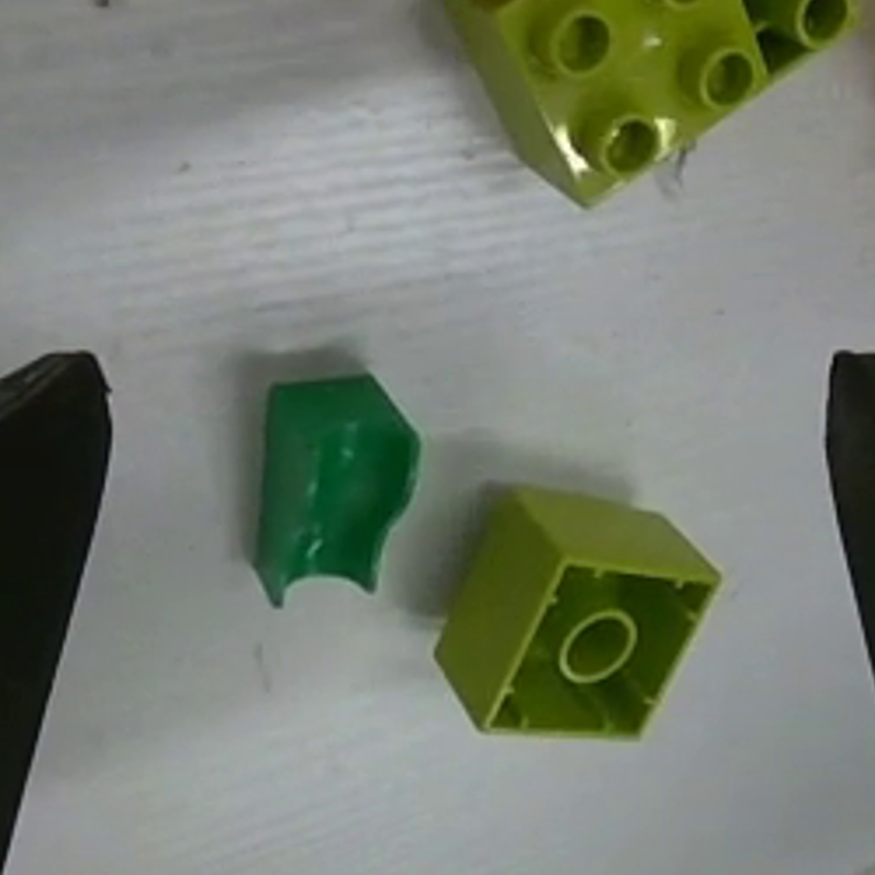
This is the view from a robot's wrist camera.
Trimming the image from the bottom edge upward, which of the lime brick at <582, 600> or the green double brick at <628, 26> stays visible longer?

The green double brick

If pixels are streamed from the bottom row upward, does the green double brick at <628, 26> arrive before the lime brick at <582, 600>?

No

